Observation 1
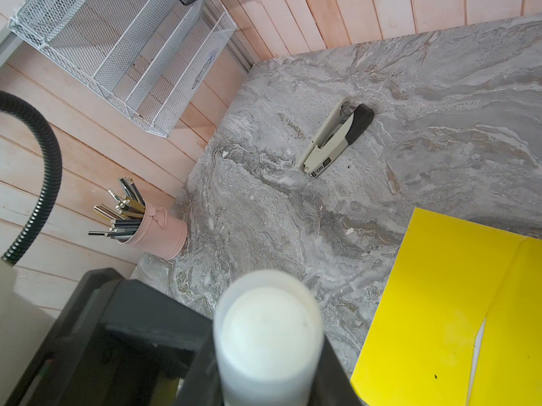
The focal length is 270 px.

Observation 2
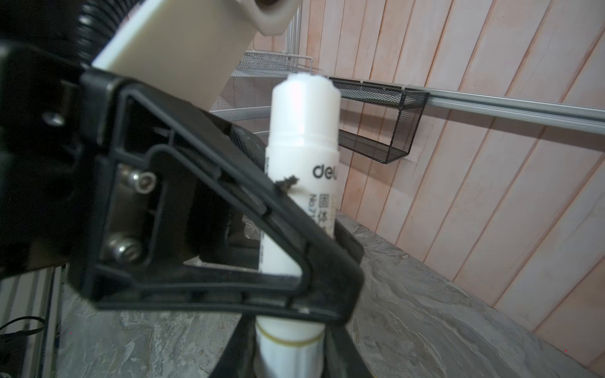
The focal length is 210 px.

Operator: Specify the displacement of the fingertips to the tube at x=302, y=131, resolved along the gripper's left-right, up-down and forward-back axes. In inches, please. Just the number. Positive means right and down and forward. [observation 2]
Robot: +0.2, -2.9, +0.1
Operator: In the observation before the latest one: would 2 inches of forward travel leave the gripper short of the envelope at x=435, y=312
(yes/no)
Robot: yes
